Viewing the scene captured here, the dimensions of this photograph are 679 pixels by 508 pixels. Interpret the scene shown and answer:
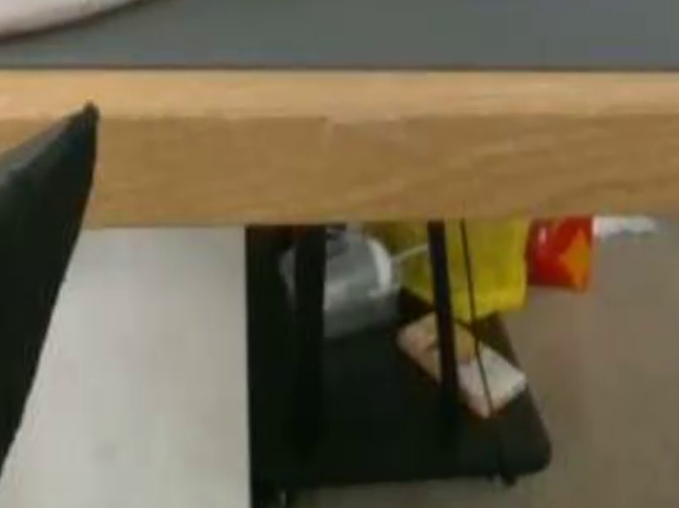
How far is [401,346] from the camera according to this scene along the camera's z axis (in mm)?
1372

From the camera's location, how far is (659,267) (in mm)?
1736

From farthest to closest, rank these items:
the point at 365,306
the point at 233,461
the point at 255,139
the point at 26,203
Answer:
1. the point at 365,306
2. the point at 233,461
3. the point at 255,139
4. the point at 26,203

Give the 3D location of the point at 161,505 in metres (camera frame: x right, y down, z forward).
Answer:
(-0.232, 0.243, 1.094)

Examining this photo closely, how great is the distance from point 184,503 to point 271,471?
12.7cm

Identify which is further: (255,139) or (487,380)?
(487,380)

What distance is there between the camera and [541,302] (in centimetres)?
161.8

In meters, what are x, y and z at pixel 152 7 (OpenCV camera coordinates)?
(-0.054, -0.054, 0.237)

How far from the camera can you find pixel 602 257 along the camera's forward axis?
175.9 centimetres

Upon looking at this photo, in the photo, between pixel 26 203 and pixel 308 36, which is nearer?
pixel 26 203

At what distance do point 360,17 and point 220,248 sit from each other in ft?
2.504

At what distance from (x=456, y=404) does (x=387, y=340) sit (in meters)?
0.169

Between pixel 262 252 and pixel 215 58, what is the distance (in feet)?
2.795

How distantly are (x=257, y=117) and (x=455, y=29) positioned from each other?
0.233ft

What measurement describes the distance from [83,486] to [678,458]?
897 mm

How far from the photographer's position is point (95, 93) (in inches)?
7.46

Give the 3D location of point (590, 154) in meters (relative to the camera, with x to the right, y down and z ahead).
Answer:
(0.061, -0.018, 0.197)

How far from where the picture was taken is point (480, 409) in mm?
1252

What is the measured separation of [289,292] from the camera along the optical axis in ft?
3.850

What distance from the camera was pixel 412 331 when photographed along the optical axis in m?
1.391

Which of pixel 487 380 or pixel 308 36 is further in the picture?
pixel 487 380

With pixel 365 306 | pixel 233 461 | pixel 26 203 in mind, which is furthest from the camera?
pixel 365 306

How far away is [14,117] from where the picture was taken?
18.2cm
